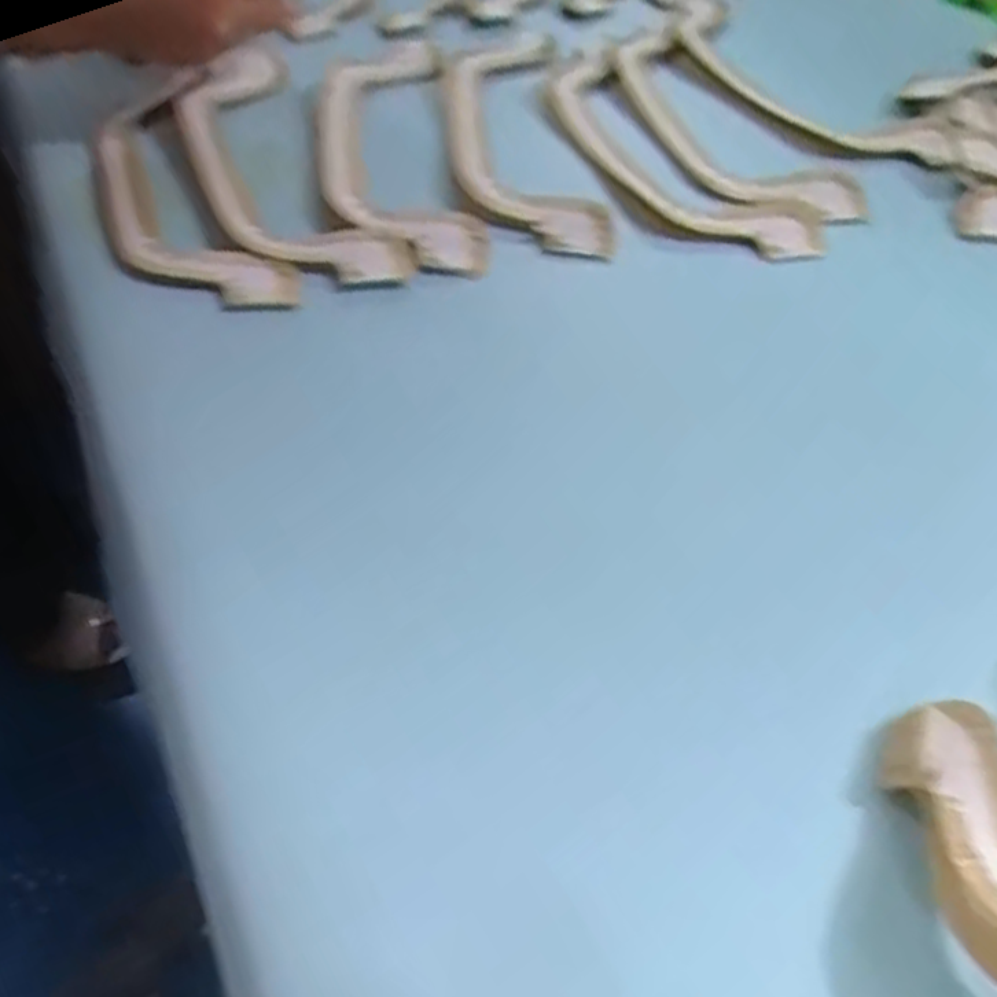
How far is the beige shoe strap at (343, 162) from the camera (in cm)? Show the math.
Opposite edges: (400, 44), (465, 276)
Physical span ~ 14.6 cm
Apparent span = sqrt((465 - 400)**2 + (276 - 44)**2) = 241 px
Focal length ~ 960 px
Depth = focal length * physical span / apparent span = 960 * 14.6 / 241 = 58.2 cm
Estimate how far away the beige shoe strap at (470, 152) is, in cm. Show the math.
Opposite edges: (483, 49), (553, 254)
Physical span ~ 13.8 cm
Apparent span = sqrt((553 - 483)**2 + (254 - 49)**2) = 217 px
Depth = focal length * physical span / apparent span = 960 * 13.8 / 217 = 61.1 cm
